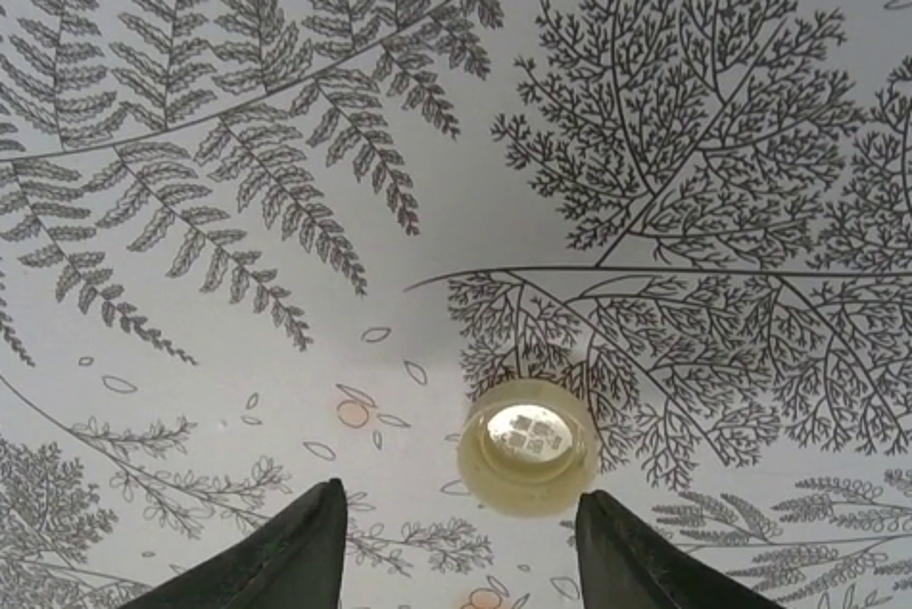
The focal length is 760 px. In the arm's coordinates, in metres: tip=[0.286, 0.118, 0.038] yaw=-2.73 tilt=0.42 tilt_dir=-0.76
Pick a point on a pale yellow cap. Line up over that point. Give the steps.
Pale yellow cap: at (527, 454)
Spot straight below the gripper: (477, 445)
Offset right in the picture ≈ 0.011 m
Offset up in the picture ≈ -0.002 m
Picture right, in the arm's axes = (cos(yaw), sin(yaw)) = (cos(-2.73), sin(-2.73)) = (-0.916, -0.400)
Picture up, in the arm's axes = (-sin(yaw), cos(yaw)) = (0.400, -0.916)
Move = offset right × picture right + offset up × picture up = 0.011 × (-0.916, -0.400) + (-0.002) × (0.400, -0.916) = (-0.011, -0.003) m
Target = tip + move = (0.286, 0.118) + (-0.011, -0.003) = (0.275, 0.115) m
Distance to move = √((-0.011)² + (-0.003)²) = 0.011 m
Lined up already (within 0.02 m)? 0.011 < 0.02, so yes
